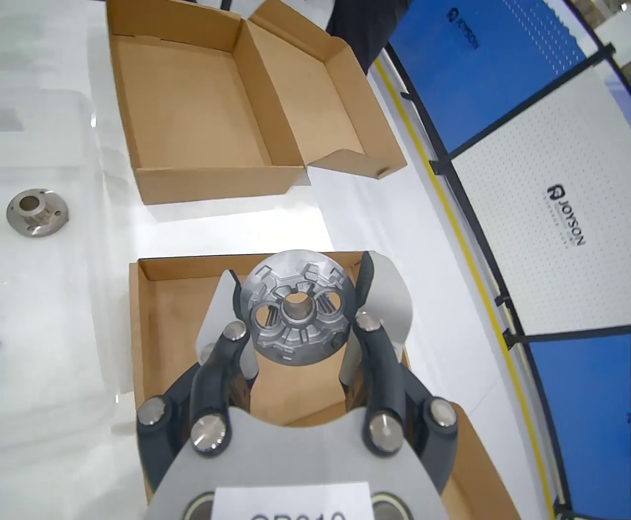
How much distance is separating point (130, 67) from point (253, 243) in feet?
1.067

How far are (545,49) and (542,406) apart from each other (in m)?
2.377

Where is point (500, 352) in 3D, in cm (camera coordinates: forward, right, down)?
(153.3, 128.6, 63.6)

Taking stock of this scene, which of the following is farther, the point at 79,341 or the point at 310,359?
the point at 79,341

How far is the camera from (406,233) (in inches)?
55.92

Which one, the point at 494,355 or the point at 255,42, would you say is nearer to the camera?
the point at 255,42

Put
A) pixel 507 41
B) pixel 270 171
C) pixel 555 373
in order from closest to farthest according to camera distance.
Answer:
pixel 270 171
pixel 507 41
pixel 555 373

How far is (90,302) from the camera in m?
0.240

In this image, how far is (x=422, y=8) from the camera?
150.4cm

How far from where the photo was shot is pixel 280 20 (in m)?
0.408

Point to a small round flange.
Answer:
(37, 213)

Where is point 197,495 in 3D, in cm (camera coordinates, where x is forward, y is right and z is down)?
(4.7, -2.4, 5.0)

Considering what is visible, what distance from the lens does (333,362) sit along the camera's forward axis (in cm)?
33.5

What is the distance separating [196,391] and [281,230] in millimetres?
312

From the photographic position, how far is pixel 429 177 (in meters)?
1.732

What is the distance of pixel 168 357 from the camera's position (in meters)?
0.255

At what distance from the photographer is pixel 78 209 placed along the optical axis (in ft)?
0.837

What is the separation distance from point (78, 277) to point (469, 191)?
201.9 cm
